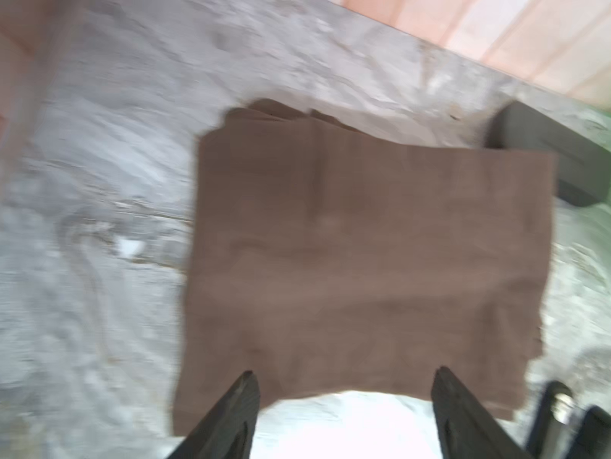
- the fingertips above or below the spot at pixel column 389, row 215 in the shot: below
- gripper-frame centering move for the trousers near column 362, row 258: 2 cm right, 4 cm down
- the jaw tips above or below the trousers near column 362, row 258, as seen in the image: below
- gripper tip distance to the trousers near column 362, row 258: 15 cm
